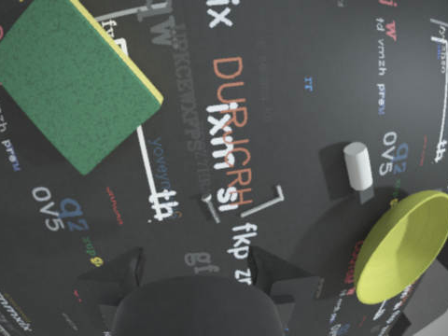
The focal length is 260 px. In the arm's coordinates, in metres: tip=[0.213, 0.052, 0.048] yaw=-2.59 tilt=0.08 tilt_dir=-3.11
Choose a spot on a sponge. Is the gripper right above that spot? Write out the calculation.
Sponge: pixel (73, 81)
Spot straight below the gripper: (191, 208)
Error right in the picture ≈ -0.065 m
Error up in the picture ≈ 0.100 m
Picture right, in the arm's axes = (cos(yaw), sin(yaw)) = (cos(-2.59), sin(-2.59)) = (-0.852, -0.524)
Picture up, in the arm's axes = (-sin(yaw), cos(yaw)) = (0.524, -0.852)
Move = error right × picture right + error up × picture up = -0.065 × (-0.852, -0.524) + 0.100 × (0.524, -0.852) = (0.108, -0.051) m
Goal = tip + move = (0.213, 0.052) + (0.108, -0.051) = (0.321, 0.001) m
Distance to move = √(0.108² + (-0.051)²) = 0.119 m
Lined up (within 0.02 m)? 0.119 ≥ 0.02, so no
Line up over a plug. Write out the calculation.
Plug: pixel (359, 171)
Spot straight below the gripper: (191, 208)
Error right in the picture ≈ 0.131 m
Error up in the picture ≈ 0.034 m
Picture right, in the arm's axes = (cos(yaw), sin(yaw)) = (cos(-2.59), sin(-2.59)) = (-0.852, -0.524)
Picture up, in the arm's axes = (-sin(yaw), cos(yaw)) = (0.524, -0.852)
Move = error right × picture right + error up × picture up = 0.131 × (-0.852, -0.524) + 0.034 × (0.524, -0.852) = (-0.094, -0.098) m
Goal = tip + move = (0.213, 0.052) + (-0.094, -0.098) = (0.119, -0.046) m
Distance to move = √((-0.094)² + (-0.098)²) = 0.136 m
Lined up already (within 0.02 m)? 0.136 ≥ 0.02, so no
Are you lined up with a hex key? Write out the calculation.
Hex key: pixel (267, 203)
Spot straight below the gripper: (191, 208)
Error right in the picture ≈ 0.060 m
Error up in the picture ≈ 0.002 m
Picture right, in the arm's axes = (cos(yaw), sin(yaw)) = (cos(-2.59), sin(-2.59)) = (-0.852, -0.524)
Picture up, in the arm's axes = (-sin(yaw), cos(yaw)) = (0.524, -0.852)
Move = error right × picture right + error up × picture up = 0.060 × (-0.852, -0.524) + 0.002 × (0.524, -0.852) = (-0.050, -0.033) m
Goal = tip + move = (0.213, 0.052) + (-0.050, -0.033) = (0.163, 0.019) m
Distance to move = √((-0.050)² + (-0.033)²) = 0.060 m
Lined up (within 0.02 m)? 0.060 ≥ 0.02, so no
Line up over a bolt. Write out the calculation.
Bolt: pixel (207, 200)
Spot straight below the gripper: (191, 208)
Error right in the picture ≈ 0.012 m
Error up in the picture ≈ 0.012 m
Picture right, in the arm's axes = (cos(yaw), sin(yaw)) = (cos(-2.59), sin(-2.59)) = (-0.852, -0.524)
Picture up, in the arm's axes = (-sin(yaw), cos(yaw)) = (0.524, -0.852)
Move = error right × picture right + error up × picture up = 0.012 × (-0.852, -0.524) + 0.012 × (0.524, -0.852) = (-0.004, -0.017) m
Goal = tip + move = (0.213, 0.052) + (-0.004, -0.017) = (0.209, 0.035) m
Distance to move = √((-0.004)² + (-0.017)²) = 0.017 m
Lined up already (within 0.02 m)? 0.017 < 0.02, so yes
